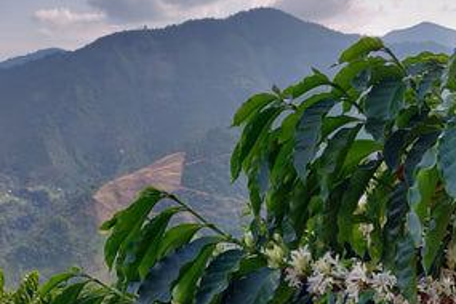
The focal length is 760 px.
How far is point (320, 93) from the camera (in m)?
0.93
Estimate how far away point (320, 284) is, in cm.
87.2
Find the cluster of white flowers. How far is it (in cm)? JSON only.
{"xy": [340, 277], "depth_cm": 91.2}
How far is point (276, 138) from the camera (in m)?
0.96
